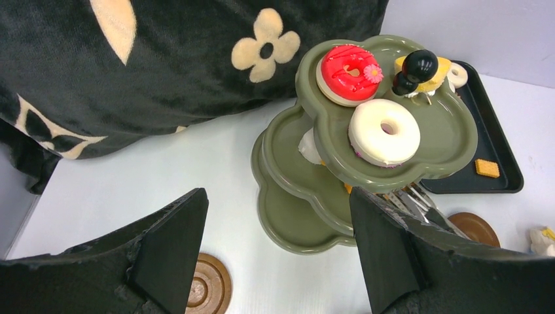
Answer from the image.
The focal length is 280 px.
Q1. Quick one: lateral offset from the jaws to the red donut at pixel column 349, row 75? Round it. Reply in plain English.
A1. With respect to the gripper tips, the lateral displacement of the red donut at pixel column 349, row 75 is 7 centimetres right.

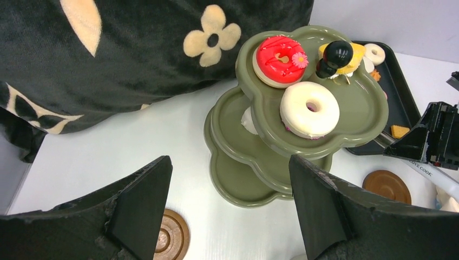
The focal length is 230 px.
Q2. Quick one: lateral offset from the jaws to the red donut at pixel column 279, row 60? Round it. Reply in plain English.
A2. With respect to the gripper tips, the lateral displacement of the red donut at pixel column 279, row 60 is 6 centimetres right.

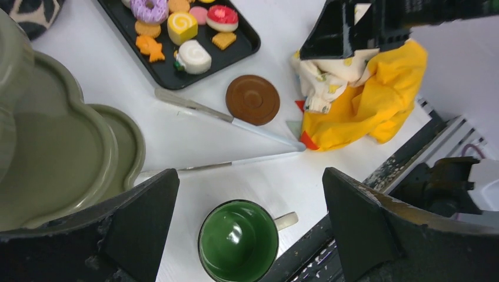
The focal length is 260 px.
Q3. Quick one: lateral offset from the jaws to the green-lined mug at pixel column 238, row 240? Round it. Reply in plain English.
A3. With respect to the gripper tips, the lateral displacement of the green-lined mug at pixel column 238, row 240 is 2 centimetres left.

